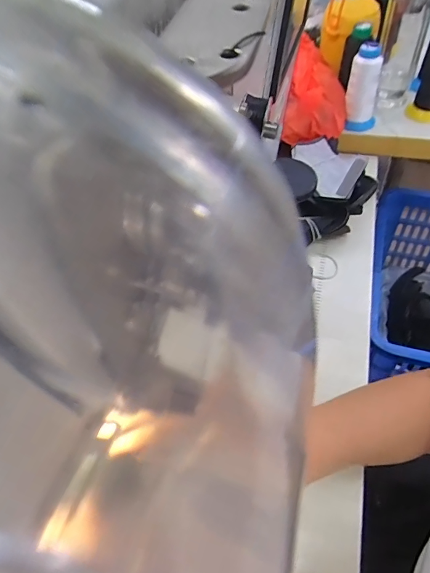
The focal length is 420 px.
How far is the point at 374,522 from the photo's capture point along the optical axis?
1.433 feet

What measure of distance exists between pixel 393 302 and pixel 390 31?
51.6 cm

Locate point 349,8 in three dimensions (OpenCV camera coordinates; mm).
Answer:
(229, -472, 712)

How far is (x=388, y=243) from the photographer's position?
995 mm

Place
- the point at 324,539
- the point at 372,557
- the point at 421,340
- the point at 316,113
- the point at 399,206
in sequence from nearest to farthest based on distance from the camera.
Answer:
the point at 324,539 → the point at 372,557 → the point at 316,113 → the point at 421,340 → the point at 399,206

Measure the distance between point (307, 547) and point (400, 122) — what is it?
2.226 feet

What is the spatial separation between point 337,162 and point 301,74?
0.162 meters

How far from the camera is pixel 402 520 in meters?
0.425

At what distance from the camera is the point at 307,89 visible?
0.645 meters

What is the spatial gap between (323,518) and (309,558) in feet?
0.113

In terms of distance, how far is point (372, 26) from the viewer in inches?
26.70

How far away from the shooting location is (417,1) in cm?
61.8

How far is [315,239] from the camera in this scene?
1.902 feet

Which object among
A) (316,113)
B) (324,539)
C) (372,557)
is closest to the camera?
(324,539)

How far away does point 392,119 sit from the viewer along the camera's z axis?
28.84 inches

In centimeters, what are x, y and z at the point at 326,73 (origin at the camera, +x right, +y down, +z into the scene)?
(18.5, -35.4, 69.5)

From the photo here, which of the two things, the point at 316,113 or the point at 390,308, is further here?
the point at 390,308

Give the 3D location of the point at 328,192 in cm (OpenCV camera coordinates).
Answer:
(15.9, -13.2, 59.0)

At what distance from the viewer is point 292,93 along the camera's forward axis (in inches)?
27.05

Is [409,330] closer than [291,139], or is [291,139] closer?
[291,139]

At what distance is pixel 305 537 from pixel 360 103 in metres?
0.626

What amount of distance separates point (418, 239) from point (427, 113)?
337mm

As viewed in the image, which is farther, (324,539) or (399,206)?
(399,206)
